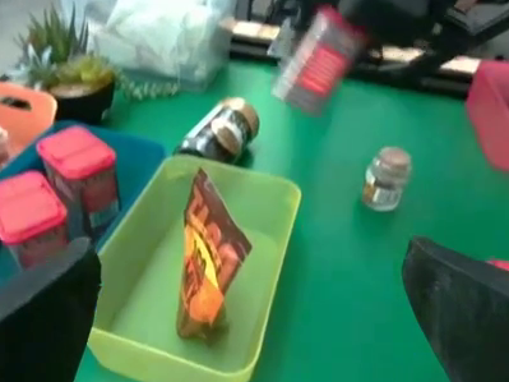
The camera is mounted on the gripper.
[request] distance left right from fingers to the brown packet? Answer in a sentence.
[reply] To be in line with the brown packet, the fingertips should slide 13mm to the left.
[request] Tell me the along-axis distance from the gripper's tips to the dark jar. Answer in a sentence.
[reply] In the gripper's forward direction, the gap from the tips to the dark jar measures 338mm.
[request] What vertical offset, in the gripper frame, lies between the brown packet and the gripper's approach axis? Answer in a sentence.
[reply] Looking through the wrist camera, the vertical separation between the gripper's forward line and the brown packet is 77mm down.
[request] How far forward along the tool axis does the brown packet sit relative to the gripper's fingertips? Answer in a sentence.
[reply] Depth-wise, along the approach, the brown packet lies in front of the fingers by 133mm.
